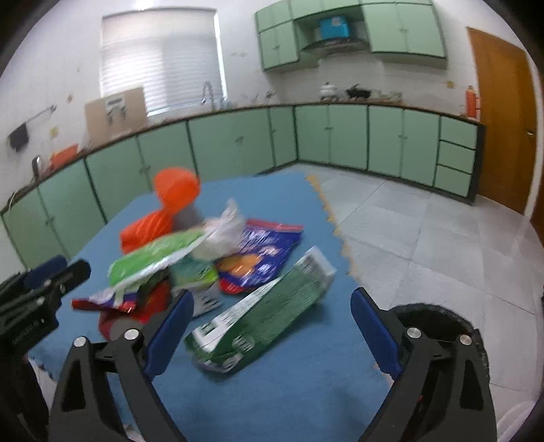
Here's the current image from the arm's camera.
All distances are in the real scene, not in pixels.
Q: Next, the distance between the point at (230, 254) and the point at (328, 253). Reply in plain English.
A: approx 4.5 inches
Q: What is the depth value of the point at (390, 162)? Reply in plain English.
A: It's 67.0 inches away.
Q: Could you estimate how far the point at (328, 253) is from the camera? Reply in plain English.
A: Its depth is about 9.5 inches.
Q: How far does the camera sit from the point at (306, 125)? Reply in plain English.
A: That's 85.7 inches.
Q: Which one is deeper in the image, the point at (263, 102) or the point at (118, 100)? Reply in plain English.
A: The point at (263, 102) is deeper.
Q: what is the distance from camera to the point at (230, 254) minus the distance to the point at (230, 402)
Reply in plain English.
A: About 5.0 inches further away.
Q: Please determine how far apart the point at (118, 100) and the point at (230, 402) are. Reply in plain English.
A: About 75.4 inches.
